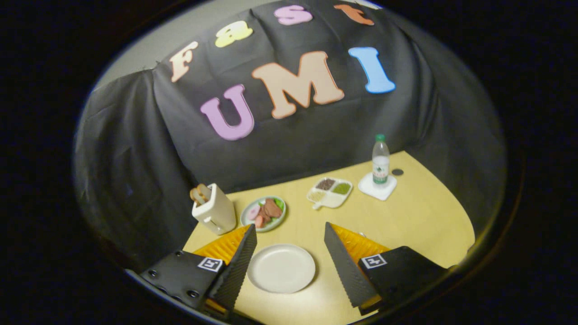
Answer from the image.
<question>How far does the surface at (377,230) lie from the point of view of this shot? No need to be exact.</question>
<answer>35 centimetres.</answer>
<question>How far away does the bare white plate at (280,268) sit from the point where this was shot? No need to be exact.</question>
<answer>34 centimetres.</answer>
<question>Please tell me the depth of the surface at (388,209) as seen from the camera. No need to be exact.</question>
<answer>40 centimetres.</answer>
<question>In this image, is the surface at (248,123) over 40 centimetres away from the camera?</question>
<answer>Yes.</answer>
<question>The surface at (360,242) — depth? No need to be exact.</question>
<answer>10 centimetres.</answer>
